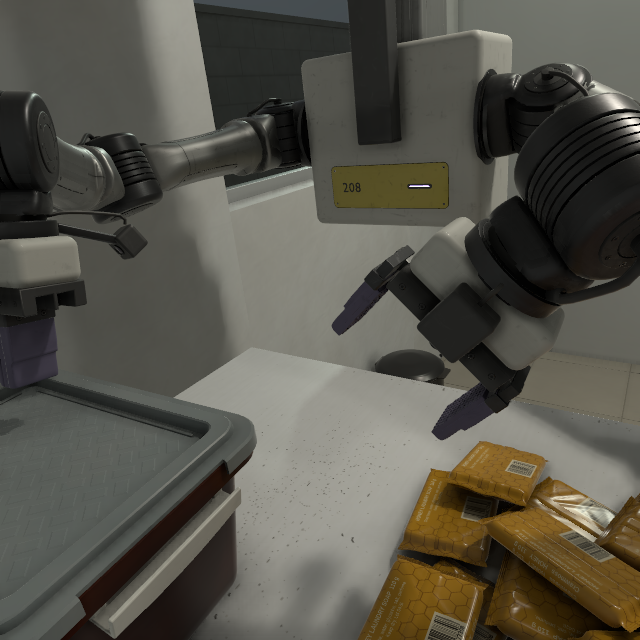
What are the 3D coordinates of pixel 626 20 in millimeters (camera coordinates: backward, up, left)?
(-1932, 1137, -1164)

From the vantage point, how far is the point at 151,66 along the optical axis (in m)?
0.979

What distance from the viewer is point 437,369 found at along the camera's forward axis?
178.3 centimetres

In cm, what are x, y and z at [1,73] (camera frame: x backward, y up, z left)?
(-76.5, 37.1, 47.9)

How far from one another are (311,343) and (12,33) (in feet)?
3.440

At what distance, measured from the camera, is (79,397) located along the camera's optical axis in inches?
18.10

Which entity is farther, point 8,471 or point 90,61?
point 90,61

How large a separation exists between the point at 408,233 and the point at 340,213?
123.5 centimetres

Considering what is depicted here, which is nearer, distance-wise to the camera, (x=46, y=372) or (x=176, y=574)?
(x=176, y=574)

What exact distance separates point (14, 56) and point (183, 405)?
0.696 metres

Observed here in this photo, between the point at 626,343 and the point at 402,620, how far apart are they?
2.445 metres

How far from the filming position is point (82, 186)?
20.82 inches

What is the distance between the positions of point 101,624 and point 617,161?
0.347 meters

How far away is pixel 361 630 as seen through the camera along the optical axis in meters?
0.340

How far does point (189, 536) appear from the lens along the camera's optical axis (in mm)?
307

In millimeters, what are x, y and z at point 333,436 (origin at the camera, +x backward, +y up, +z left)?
(-592, -136, -16)

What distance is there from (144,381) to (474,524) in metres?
0.808

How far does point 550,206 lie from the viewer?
26.1 centimetres

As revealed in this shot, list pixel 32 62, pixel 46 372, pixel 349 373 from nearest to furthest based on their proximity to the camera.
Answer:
pixel 46 372
pixel 349 373
pixel 32 62

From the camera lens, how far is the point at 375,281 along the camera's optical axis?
340 mm

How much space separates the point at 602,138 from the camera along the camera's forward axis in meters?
0.244

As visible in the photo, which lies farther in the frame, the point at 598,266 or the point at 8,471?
the point at 8,471

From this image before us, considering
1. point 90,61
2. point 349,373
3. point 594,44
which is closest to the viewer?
point 349,373
